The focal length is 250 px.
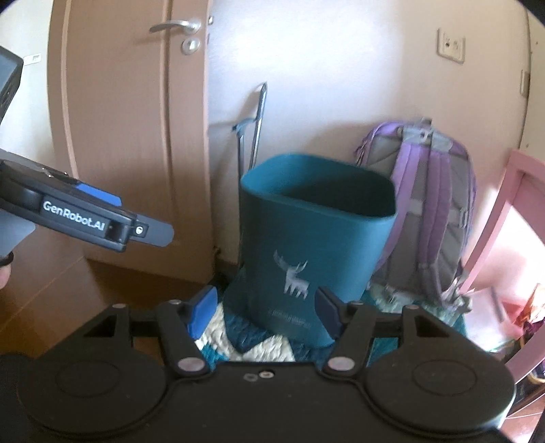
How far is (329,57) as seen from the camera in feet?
1.815

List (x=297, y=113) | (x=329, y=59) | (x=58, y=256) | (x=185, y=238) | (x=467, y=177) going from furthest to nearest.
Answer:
(x=58, y=256)
(x=185, y=238)
(x=297, y=113)
(x=329, y=59)
(x=467, y=177)

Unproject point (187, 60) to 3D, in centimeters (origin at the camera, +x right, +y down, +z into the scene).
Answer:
(-22.9, -48.0, 57.4)

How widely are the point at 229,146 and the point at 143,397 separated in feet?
2.723

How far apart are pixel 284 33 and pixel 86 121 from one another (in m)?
0.753

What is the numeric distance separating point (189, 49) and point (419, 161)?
670 millimetres

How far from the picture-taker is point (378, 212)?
42.0 centimetres

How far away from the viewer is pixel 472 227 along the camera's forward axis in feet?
1.985

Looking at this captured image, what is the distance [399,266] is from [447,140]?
339 mm

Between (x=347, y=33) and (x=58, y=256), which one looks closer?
(x=347, y=33)

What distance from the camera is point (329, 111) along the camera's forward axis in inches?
25.00

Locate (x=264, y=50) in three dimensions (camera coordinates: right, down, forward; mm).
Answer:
(-10, -520, 600)

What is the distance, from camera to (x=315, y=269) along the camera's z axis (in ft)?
1.053

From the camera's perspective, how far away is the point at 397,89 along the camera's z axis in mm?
528

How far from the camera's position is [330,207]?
49.7 cm

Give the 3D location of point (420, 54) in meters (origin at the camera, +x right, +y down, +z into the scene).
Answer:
(0.397, -0.457, 0.450)

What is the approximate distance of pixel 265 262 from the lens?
0.356m

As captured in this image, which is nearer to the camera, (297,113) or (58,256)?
(297,113)

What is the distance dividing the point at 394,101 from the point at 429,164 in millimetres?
198

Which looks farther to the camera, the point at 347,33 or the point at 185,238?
the point at 185,238

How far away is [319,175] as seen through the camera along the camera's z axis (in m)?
0.476

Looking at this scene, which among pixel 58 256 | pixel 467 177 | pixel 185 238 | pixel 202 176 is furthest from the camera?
pixel 58 256

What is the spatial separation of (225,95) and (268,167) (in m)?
0.452
